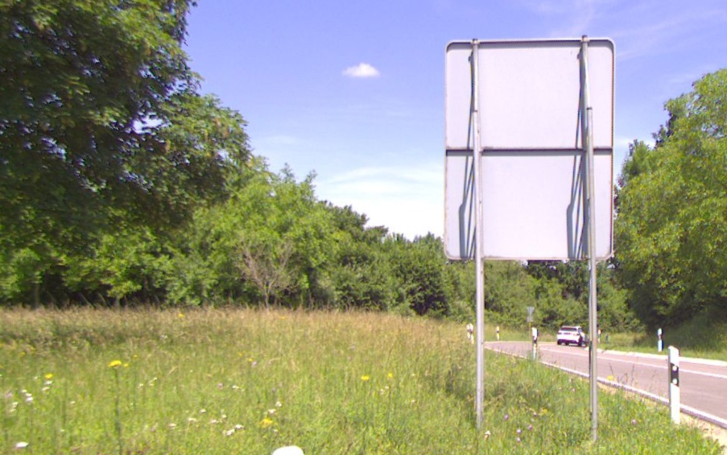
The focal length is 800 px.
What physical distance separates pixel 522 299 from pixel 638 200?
32.3m

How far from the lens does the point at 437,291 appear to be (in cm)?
6060

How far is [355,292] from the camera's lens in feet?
166

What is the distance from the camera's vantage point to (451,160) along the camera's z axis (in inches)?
377

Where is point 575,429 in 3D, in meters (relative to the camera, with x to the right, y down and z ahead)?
(2.35, 2.16, 8.55)

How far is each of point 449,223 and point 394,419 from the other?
8.49ft

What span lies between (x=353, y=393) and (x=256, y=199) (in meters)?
36.7

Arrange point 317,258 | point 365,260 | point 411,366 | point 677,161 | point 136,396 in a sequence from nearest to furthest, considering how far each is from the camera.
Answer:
point 136,396
point 411,366
point 677,161
point 317,258
point 365,260

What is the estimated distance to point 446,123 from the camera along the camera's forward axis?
963 centimetres

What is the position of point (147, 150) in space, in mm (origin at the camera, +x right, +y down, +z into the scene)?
(-3838, -1297, 15306)

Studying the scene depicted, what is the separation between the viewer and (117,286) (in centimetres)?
4431

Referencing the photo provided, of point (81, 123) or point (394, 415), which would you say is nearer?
point (394, 415)

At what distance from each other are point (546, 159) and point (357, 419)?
374 centimetres

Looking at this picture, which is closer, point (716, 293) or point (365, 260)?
point (716, 293)

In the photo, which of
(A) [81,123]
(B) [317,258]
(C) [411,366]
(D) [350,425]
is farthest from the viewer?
(B) [317,258]

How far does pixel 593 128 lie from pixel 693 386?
779 cm

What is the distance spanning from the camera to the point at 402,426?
758cm

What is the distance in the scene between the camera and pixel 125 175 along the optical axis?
14.8 m

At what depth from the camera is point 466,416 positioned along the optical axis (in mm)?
9400

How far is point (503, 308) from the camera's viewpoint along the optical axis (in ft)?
240

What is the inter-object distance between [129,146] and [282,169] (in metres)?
31.0

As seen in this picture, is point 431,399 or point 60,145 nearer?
point 431,399

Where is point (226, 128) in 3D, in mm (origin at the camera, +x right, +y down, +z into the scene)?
(-2646, -1857, 16596)
